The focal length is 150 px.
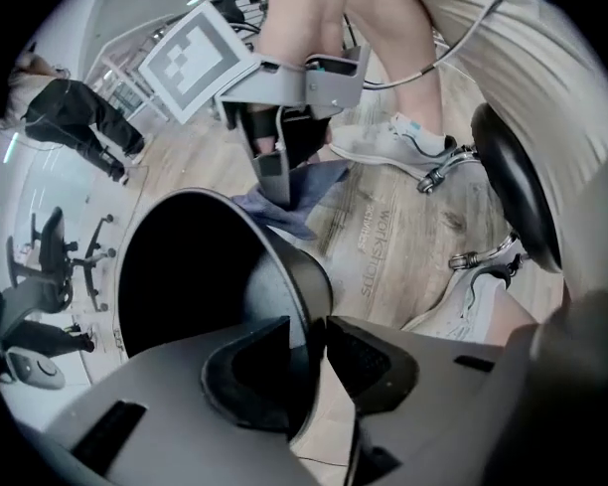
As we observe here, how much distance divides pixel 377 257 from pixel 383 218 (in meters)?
0.092

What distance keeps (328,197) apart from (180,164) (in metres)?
0.669

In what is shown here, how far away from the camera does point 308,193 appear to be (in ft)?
0.594

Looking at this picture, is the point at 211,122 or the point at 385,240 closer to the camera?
the point at 385,240

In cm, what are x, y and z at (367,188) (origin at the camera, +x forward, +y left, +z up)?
(33.0, -15.0, 13.2)

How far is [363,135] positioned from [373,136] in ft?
0.089

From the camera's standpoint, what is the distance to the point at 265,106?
82 mm

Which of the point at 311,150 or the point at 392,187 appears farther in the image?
the point at 392,187

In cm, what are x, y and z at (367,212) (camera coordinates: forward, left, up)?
(31.8, -14.2, 7.0)

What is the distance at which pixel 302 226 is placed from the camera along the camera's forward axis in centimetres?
20.3

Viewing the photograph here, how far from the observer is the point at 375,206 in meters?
0.317

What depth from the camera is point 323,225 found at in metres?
0.333

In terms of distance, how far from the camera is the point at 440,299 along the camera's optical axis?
241mm

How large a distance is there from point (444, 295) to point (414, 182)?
276 mm

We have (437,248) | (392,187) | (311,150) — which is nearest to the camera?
(311,150)

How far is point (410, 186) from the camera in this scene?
0.308 m

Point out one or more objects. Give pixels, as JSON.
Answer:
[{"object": "bin", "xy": [289, 258]}]

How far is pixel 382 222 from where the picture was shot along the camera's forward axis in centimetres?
30.5
